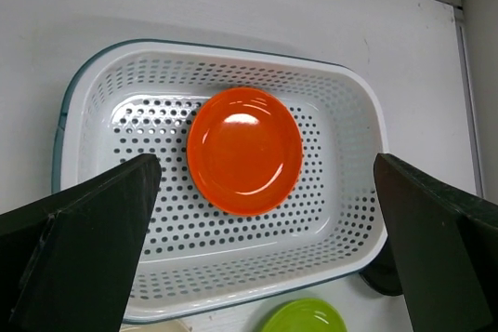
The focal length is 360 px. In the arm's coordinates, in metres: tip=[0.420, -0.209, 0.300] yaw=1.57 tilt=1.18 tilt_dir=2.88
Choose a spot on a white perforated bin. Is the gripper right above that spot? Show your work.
White perforated bin: at (133, 99)
Spot straight below the gripper: (138, 186)
Error right in the image ≈ -0.012 m
Error up in the image ≈ 0.092 m
Image right, in the arm's axes = (cos(yaw), sin(yaw)) = (cos(1.57), sin(1.57)) = (0.001, 1.000)
Image up, in the arm's axes = (-sin(yaw), cos(yaw)) = (-1.000, 0.001)
Move = error right * image right + error up * image up = -0.012 * (0.001, 1.000) + 0.092 * (-1.000, 0.001) = (-0.092, -0.012) m
Target = tip + move = (0.420, -0.209) + (-0.092, -0.012) = (0.328, -0.221) m
Distance to move = sqrt((-0.092)^2 + (-0.012)^2) = 0.093 m
Lined up (within 0.02 m)? 0.093 >= 0.02, so no
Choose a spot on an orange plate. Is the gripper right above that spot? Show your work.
Orange plate: at (244, 141)
Spot straight below the gripper: (138, 186)
Error right in the image ≈ 0.116 m
Error up in the image ≈ 0.054 m
Image right, in the arm's axes = (cos(yaw), sin(yaw)) = (cos(1.57), sin(1.57)) = (0.001, 1.000)
Image up, in the arm's axes = (-sin(yaw), cos(yaw)) = (-1.000, 0.001)
Move = error right * image right + error up * image up = 0.116 * (0.001, 1.000) + 0.054 * (-1.000, 0.001) = (-0.054, 0.116) m
Target = tip + move = (0.420, -0.209) + (-0.054, 0.116) = (0.366, -0.093) m
Distance to move = sqrt((-0.054)^2 + 0.116^2) = 0.128 m
Lined up (within 0.02 m)? 0.128 >= 0.02, so no
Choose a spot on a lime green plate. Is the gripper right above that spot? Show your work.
Lime green plate: at (307, 318)
Spot straight below the gripper: (138, 186)
Error right in the image ≈ 0.215 m
Error up in the image ≈ -0.164 m
Image right, in the arm's axes = (cos(yaw), sin(yaw)) = (cos(1.57), sin(1.57)) = (0.001, 1.000)
Image up, in the arm's axes = (-sin(yaw), cos(yaw)) = (-1.000, 0.001)
Move = error right * image right + error up * image up = 0.215 * (0.001, 1.000) + (-0.164) * (-1.000, 0.001) = (0.164, 0.215) m
Target = tip + move = (0.420, -0.209) + (0.164, 0.215) = (0.584, 0.006) m
Distance to move = sqrt(0.164^2 + 0.215^2) = 0.270 m
Lined up (within 0.02 m)? 0.270 >= 0.02, so no
